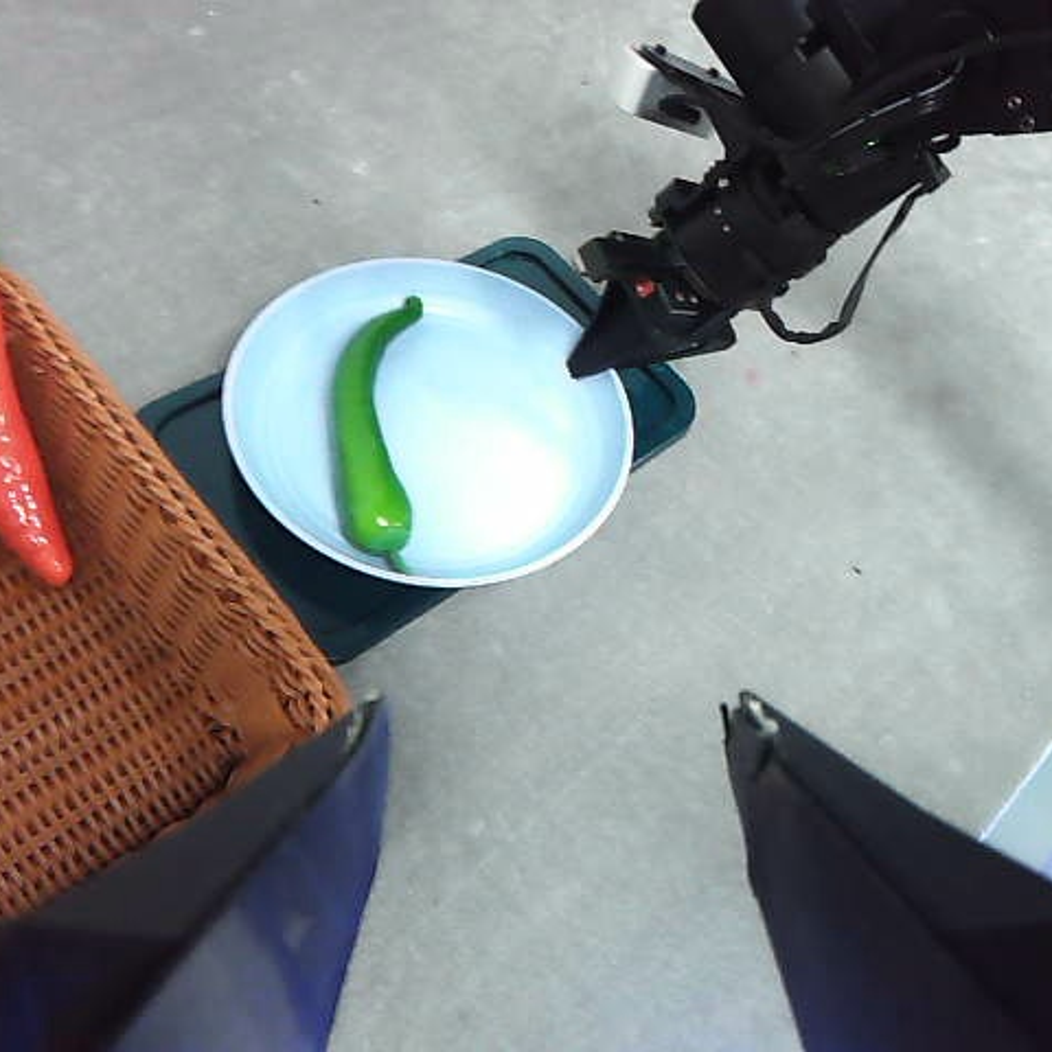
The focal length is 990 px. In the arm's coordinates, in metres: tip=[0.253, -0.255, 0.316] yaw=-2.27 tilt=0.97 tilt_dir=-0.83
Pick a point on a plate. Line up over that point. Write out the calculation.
Plate: at (502, 415)
Going straight down, the gripper lands at: (413, 1039)
Gap right in the image ≈ 0.022 m
Gap up in the image ≈ 0.300 m
Image right, in the arm's axes = (cos(yaw), sin(yaw)) = (cos(-2.27), sin(-2.27)) = (-0.644, -0.765)
Image up, in the arm's axes = (-sin(yaw), cos(yaw)) = (0.765, -0.644)
Move = gap right * image right + gap up * image up = 0.022 * (-0.644, -0.765) + 0.300 * (0.765, -0.644) = (0.215, -0.210) m
Target = tip + move = (0.253, -0.255) + (0.215, -0.210) = (0.468, -0.465) m
Length of the move = sqrt(0.215^2 + (-0.210)^2) = 0.301 m
Lined up before the move (within 0.02 m)? 0.301 >= 0.02, so no
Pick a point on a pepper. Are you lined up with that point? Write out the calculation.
Pepper: at (362, 428)
Going straight down, the gripper lands at: (413, 1039)
Gap right in the image ≈ -0.049 m
Gap up in the image ≈ 0.265 m
Image right, in the arm's axes = (cos(yaw), sin(yaw)) = (cos(-2.27), sin(-2.27)) = (-0.644, -0.765)
Image up, in the arm's axes = (-sin(yaw), cos(yaw)) = (0.765, -0.644)
Move = gap right * image right + gap up * image up = -0.049 * (-0.644, -0.765) + 0.265 * (0.765, -0.644) = (0.234, -0.133) m
Target = tip + move = (0.253, -0.255) + (0.234, -0.133) = (0.487, -0.388) m
Length of the move = sqrt(0.234^2 + (-0.133)^2) = 0.269 m
Lined up (within 0.02 m)? 0.269 >= 0.02, so no
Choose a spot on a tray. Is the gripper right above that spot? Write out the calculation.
Tray: at (318, 603)
Going straight down, the gripper lands at: (413, 1039)
Gap right in the image ≈ -0.059 m
Gap up in the image ≈ 0.176 m
Image right, in the arm's axes = (cos(yaw), sin(yaw)) = (cos(-2.27), sin(-2.27)) = (-0.644, -0.765)
Image up, in the arm's axes = (-sin(yaw), cos(yaw)) = (0.765, -0.644)
Move = gap right * image right + gap up * image up = -0.059 * (-0.644, -0.765) + 0.176 * (0.765, -0.644) = (0.173, -0.068) m
Target = tip + move = (0.253, -0.255) + (0.173, -0.068) = (0.426, -0.323) m
Length of the move = sqrt(0.173^2 + (-0.068)^2) = 0.186 m
Lined up (within 0.02 m)? 0.186 >= 0.02, so no
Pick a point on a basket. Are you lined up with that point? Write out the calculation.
Basket: at (23, 704)
Going straight down, the gripper lands at: (413, 1039)
Gap right in the image ≈ -0.166 m
Gap up in the image ≈ 0.115 m
Image right, in the arm's axes = (cos(yaw), sin(yaw)) = (cos(-2.27), sin(-2.27)) = (-0.644, -0.765)
Image up, in the arm's axes = (-sin(yaw), cos(yaw)) = (0.765, -0.644)
Move = gap right * image right + gap up * image up = -0.166 * (-0.644, -0.765) + 0.115 * (0.765, -0.644) = (0.195, 0.053) m
Target = tip + move = (0.253, -0.255) + (0.195, 0.053) = (0.448, -0.202) m
Length of the move = sqrt(0.195^2 + 0.053^2) = 0.202 m
Lined up (within 0.02 m)? 0.202 >= 0.02, so no
